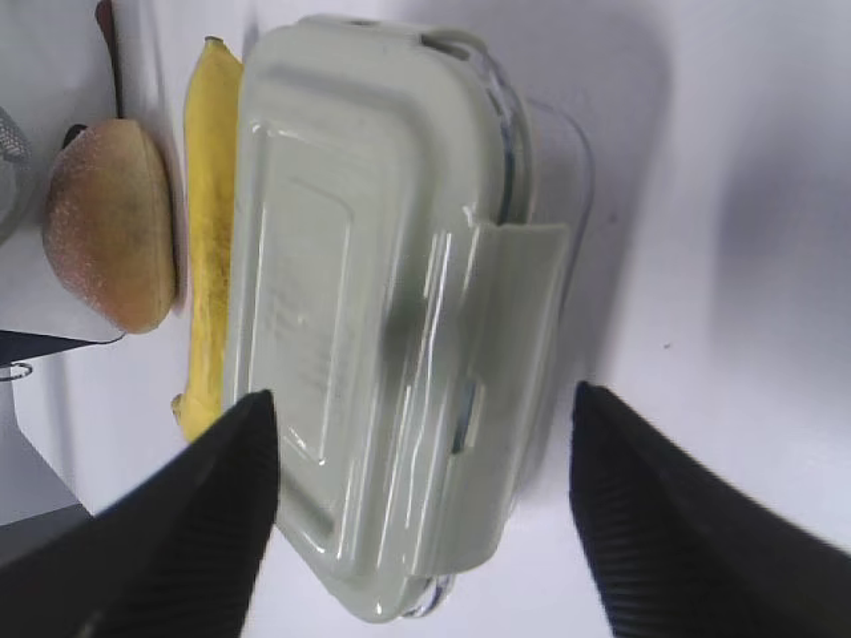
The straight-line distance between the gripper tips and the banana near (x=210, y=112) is 7.3 in.
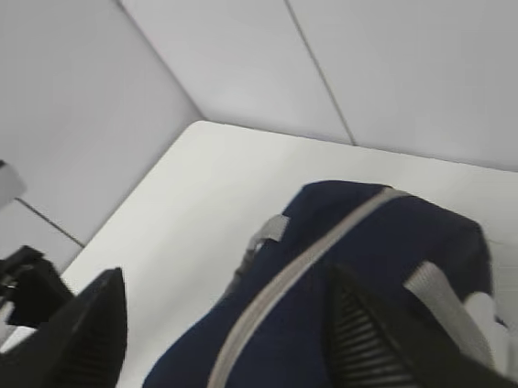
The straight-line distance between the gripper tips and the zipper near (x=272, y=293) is 6.1 in.
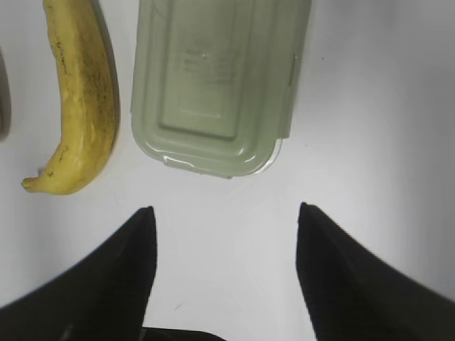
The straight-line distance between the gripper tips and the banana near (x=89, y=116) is 7.5 in.
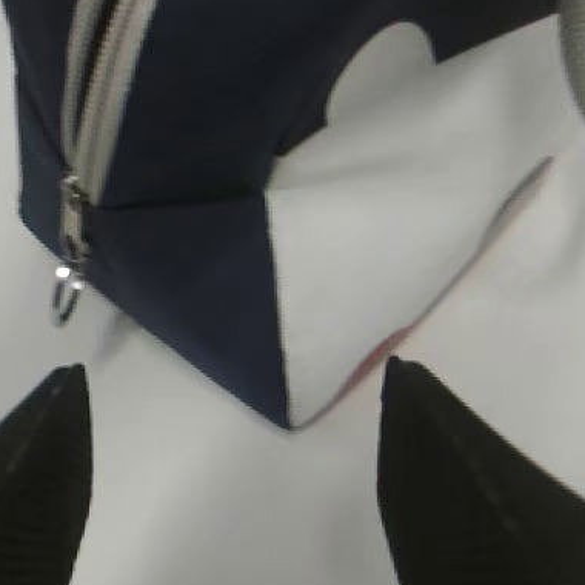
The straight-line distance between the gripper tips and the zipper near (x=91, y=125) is 3.8 in.
